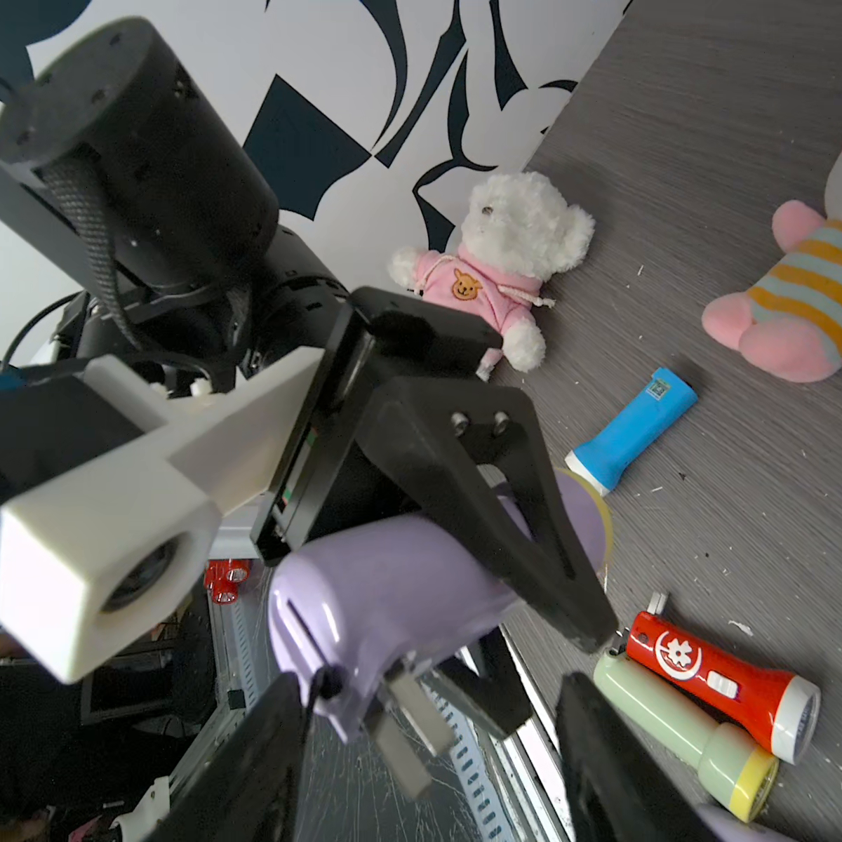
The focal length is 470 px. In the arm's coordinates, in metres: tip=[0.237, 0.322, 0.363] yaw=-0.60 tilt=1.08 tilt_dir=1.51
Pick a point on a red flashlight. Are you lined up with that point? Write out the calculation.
Red flashlight: at (771, 699)
Going straight down, the gripper lands at: (791, 657)
Error right in the image ≈ -0.008 m
Error up in the image ≈ -0.022 m
Image right, in the arm's axes = (cos(yaw), sin(yaw)) = (cos(-0.60), sin(-0.60)) = (0.825, -0.565)
Image up, in the arm's axes = (-sin(yaw), cos(yaw)) = (0.565, 0.825)
Move = error right × image right + error up × image up = -0.008 × (0.825, -0.565) + (-0.022) × (0.565, 0.825) = (-0.019, -0.014) m
Target = tip + move = (0.237, 0.322) + (-0.019, -0.014) = (0.218, 0.308) m
Distance to move = √((-0.019)² + (-0.014)²) = 0.024 m
Lined up (within 0.02 m)? 0.024 ≥ 0.02, so no
